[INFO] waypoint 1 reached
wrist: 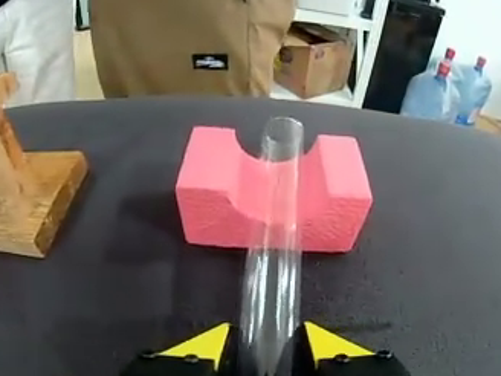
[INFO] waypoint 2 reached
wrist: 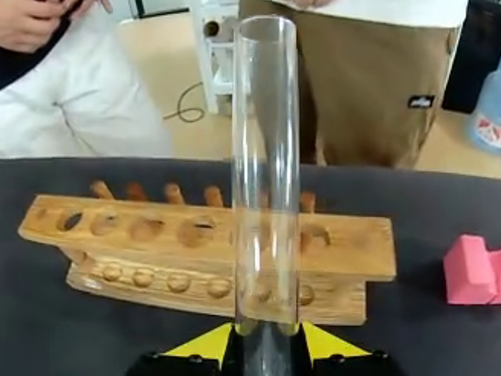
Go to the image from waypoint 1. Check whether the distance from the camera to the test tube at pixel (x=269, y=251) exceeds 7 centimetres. yes
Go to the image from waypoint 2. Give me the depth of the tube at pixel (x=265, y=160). 10.1 centimetres, roughly.
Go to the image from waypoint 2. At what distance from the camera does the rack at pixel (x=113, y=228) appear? It's 17.8 centimetres away.
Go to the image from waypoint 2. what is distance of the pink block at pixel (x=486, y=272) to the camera Somewhere near 18.0 centimetres.
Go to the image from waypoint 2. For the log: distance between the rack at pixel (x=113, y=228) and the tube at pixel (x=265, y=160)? About 11.9 centimetres apart.
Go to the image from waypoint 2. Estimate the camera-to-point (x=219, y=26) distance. 124.2 centimetres, roughly.
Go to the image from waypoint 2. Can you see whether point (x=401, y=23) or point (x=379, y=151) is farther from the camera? Farther: point (x=379, y=151)
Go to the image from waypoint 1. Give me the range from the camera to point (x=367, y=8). That's 118.4 centimetres.
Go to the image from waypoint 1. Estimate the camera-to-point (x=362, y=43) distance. Roughly 134.4 centimetres from the viewpoint.
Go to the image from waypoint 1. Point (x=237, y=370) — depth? Looks like 9.4 centimetres.
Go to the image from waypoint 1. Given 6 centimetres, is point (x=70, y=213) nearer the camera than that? no
